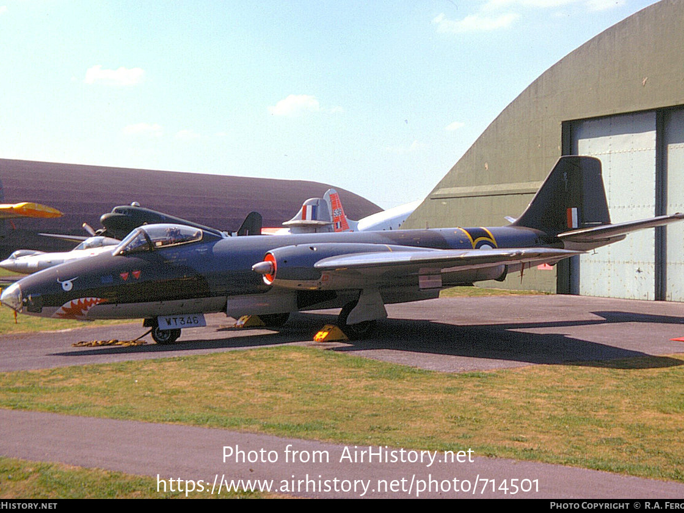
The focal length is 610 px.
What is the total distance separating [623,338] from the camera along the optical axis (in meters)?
15.3

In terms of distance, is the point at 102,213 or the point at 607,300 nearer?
the point at 607,300

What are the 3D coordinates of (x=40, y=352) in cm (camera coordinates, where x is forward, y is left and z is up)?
(1425, 701, -224)

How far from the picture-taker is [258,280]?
1557 centimetres

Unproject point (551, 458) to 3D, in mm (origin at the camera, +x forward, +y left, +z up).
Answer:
(6517, -2244, -2165)

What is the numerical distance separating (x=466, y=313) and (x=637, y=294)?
8850mm

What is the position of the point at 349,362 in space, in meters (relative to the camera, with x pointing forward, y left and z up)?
(12.46, -0.16, -2.17)

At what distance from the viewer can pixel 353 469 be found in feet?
19.8

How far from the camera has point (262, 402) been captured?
9.32 metres

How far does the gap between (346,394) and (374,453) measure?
324cm

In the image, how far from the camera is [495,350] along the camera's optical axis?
1372 cm

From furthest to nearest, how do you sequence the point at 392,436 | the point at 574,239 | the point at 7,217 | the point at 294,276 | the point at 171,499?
the point at 7,217 → the point at 574,239 → the point at 294,276 → the point at 392,436 → the point at 171,499

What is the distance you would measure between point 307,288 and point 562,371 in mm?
6173

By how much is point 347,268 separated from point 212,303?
365 centimetres

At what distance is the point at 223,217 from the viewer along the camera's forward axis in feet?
247

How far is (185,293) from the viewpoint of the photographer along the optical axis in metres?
14.9

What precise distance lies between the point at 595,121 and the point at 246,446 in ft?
80.4

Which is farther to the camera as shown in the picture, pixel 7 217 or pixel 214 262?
pixel 7 217

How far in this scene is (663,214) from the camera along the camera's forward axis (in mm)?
24169

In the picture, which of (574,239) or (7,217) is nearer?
(574,239)

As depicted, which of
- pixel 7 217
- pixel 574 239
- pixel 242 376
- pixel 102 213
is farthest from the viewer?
pixel 102 213

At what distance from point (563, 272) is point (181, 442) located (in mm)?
23793

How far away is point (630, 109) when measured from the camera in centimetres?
2465
